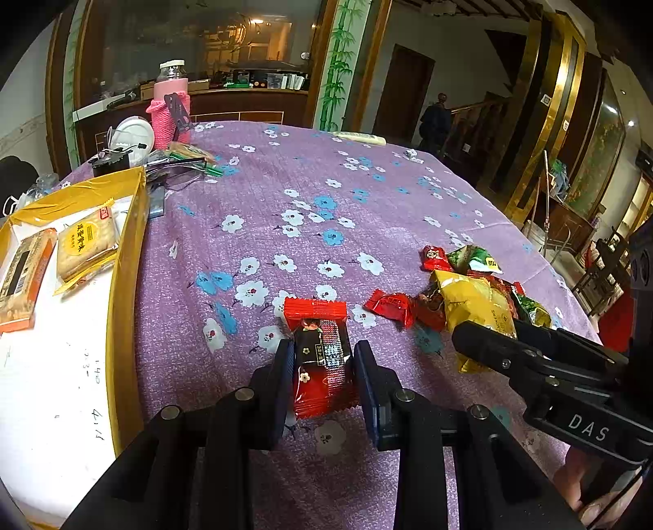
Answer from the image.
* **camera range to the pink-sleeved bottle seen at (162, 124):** 0.316 m
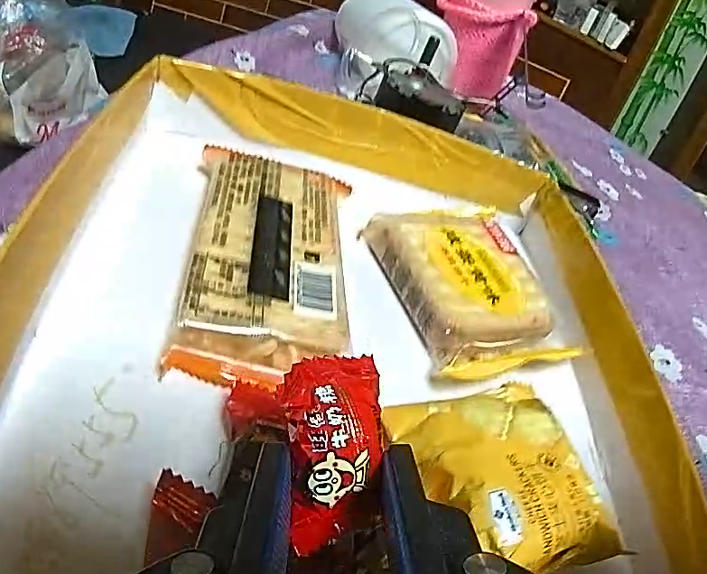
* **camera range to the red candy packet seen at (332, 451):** 0.112 m
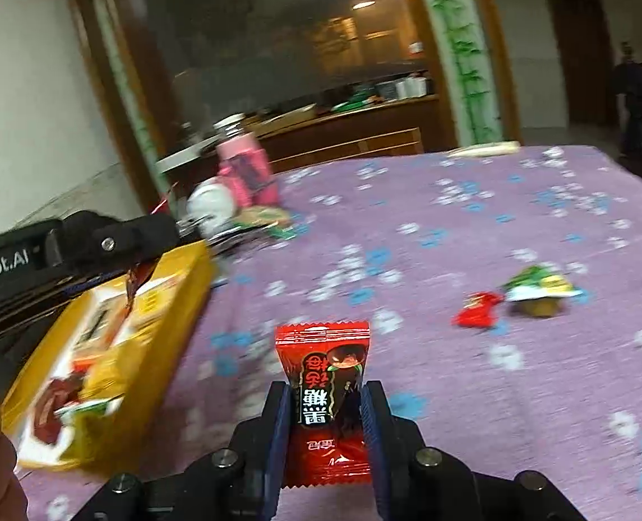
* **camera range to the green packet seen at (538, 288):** 0.212 m
